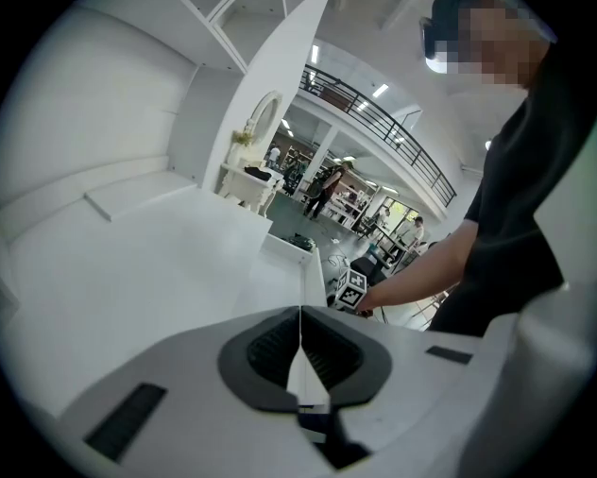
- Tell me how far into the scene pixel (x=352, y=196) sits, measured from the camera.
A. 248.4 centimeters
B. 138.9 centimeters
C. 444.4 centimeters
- C. 444.4 centimeters
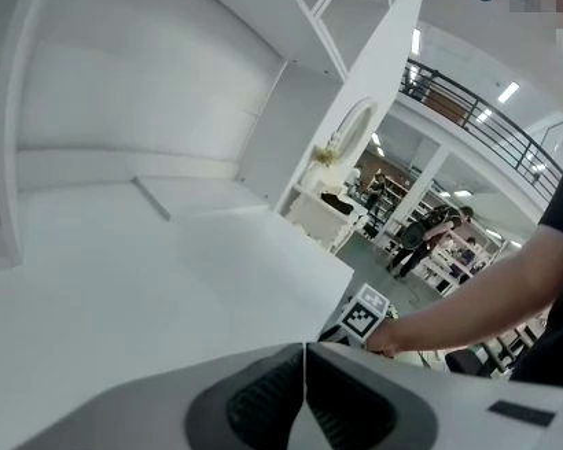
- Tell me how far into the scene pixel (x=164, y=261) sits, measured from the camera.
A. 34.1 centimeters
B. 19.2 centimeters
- A. 34.1 centimeters
